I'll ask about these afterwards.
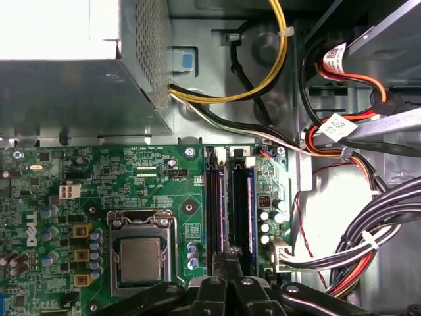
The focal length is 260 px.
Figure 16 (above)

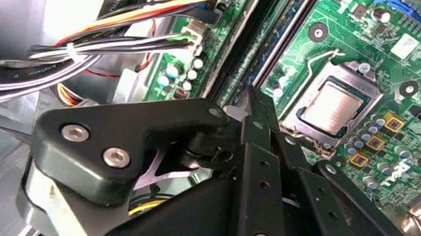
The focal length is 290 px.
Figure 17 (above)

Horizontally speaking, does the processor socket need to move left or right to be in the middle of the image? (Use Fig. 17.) Left.
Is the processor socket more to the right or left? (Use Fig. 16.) Left.
